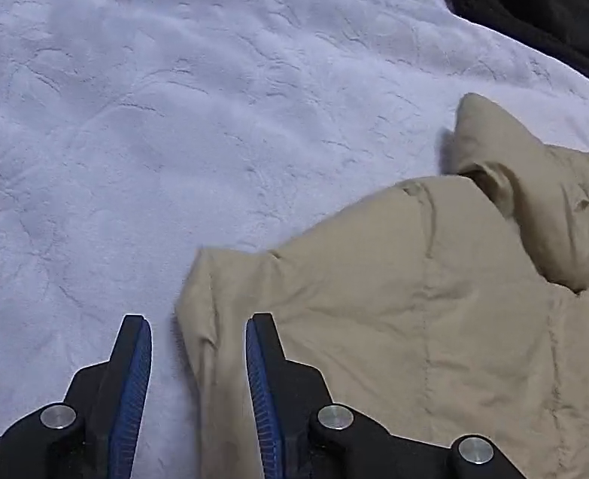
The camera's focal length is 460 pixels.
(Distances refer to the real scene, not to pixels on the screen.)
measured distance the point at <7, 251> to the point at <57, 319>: 4.2 centimeters
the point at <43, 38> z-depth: 25.3 centimeters
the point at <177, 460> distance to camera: 16.8 centimeters
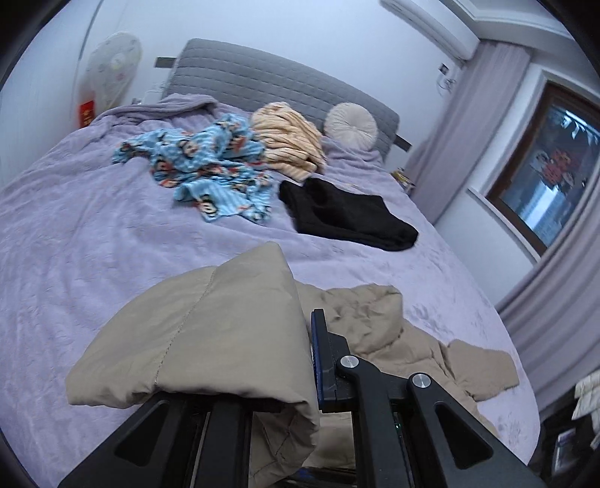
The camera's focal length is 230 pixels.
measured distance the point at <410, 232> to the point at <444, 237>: 109.3 centimeters
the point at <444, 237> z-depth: 155.3 centimeters
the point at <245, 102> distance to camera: 116.8 centimeters
